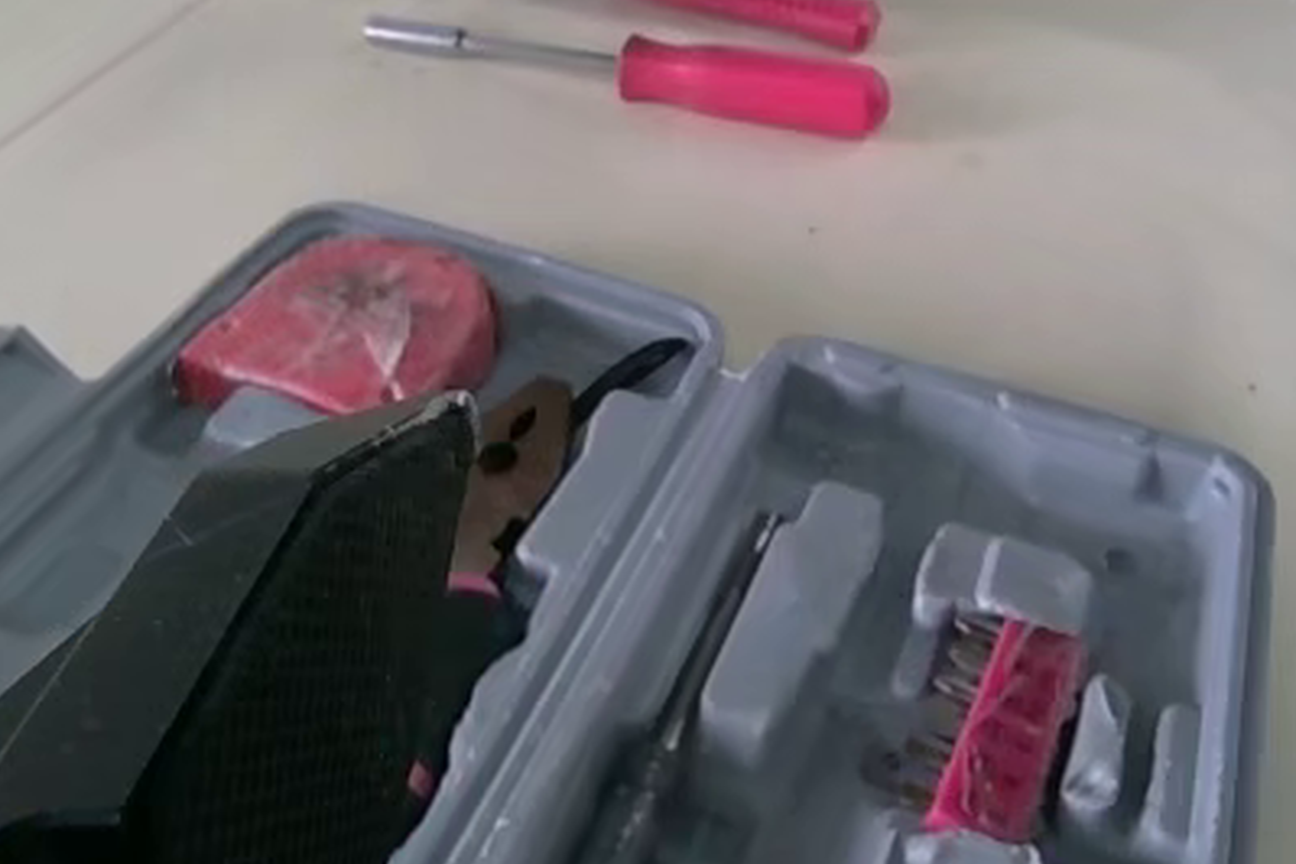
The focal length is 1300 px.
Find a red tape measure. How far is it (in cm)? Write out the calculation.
Position in the image: (336, 316)
Endpoints: (167, 371), (491, 290)
Apparent span = √((491 − 167)² + (371 − 290)²) = 334 px
Physical span ≈ 7.0 cm
Depth = focal length × physical span / apparent span = 1300 × 7.0 / 334 = 27.2 cm
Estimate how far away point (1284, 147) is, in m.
0.415
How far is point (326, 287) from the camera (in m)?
0.289
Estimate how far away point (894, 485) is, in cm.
27.5
